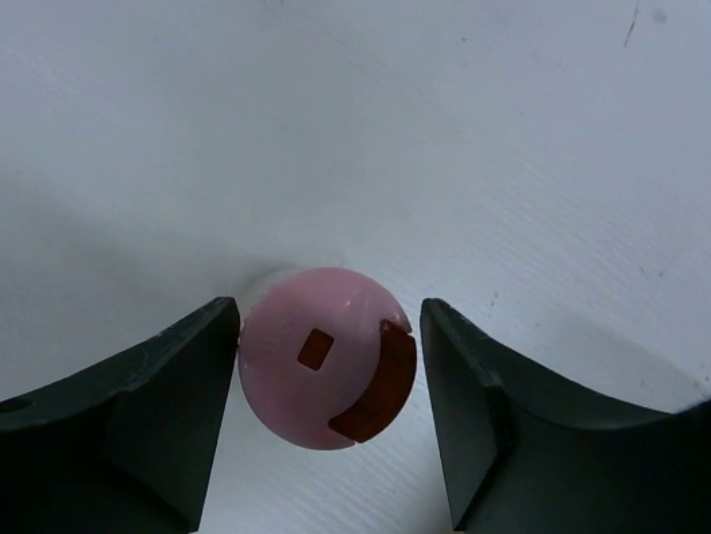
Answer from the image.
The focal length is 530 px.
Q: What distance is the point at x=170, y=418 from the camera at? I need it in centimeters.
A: 9.5
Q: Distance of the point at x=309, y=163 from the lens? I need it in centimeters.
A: 24.8
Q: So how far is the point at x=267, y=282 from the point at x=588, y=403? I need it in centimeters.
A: 18.1
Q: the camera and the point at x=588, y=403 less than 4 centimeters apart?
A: No
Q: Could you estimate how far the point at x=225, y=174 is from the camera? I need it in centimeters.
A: 24.0
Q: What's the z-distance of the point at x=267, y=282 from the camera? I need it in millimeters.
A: 239
